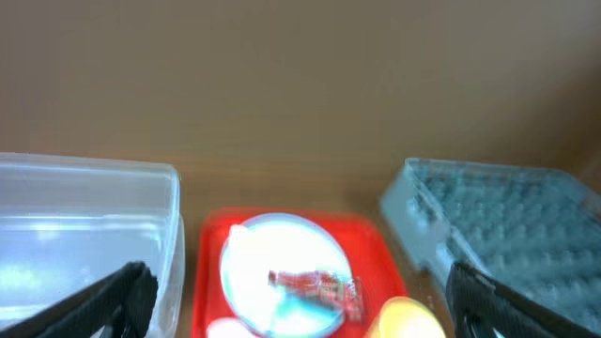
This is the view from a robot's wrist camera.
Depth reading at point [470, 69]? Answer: Roughly 22.7 in.
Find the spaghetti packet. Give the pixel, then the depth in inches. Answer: I can't see the spaghetti packet here.
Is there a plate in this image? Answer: Yes.
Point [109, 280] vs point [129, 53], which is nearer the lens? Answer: Looks like point [109, 280].
